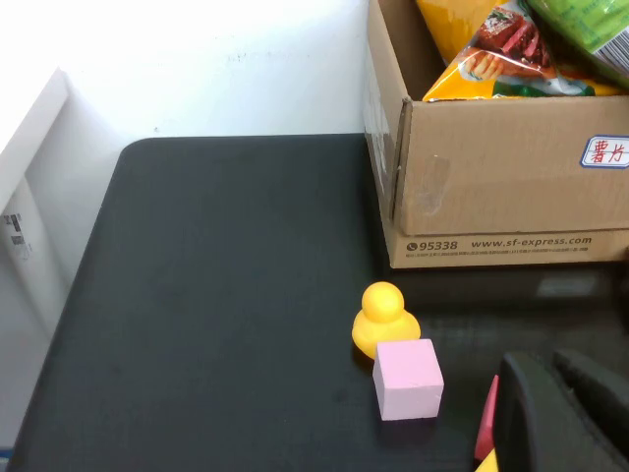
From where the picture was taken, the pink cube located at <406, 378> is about 35.7 cm away.
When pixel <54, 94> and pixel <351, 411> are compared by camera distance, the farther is pixel <54, 94>.
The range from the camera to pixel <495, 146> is 39.8 cm.
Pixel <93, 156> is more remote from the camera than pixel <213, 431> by 27.5 cm.
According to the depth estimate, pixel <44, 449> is 35.5 cm from the camera.
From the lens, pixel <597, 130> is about 39.4 cm away.
